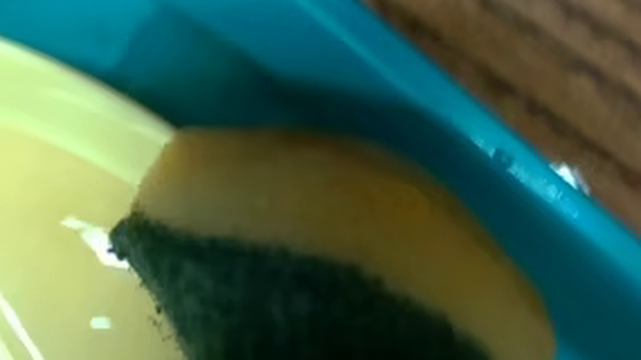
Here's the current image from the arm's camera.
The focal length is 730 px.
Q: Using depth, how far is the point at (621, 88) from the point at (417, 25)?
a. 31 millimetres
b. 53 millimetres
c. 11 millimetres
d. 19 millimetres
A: a. 31 millimetres
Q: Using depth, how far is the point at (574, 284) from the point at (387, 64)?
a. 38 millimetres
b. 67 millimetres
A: a. 38 millimetres
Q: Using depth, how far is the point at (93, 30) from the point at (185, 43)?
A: 14 millimetres.
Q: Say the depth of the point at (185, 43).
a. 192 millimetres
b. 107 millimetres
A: b. 107 millimetres
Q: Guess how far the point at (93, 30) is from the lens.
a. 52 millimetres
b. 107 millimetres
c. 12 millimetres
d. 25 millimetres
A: b. 107 millimetres
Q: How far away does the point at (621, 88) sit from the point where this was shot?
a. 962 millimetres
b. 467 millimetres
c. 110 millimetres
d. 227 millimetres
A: c. 110 millimetres
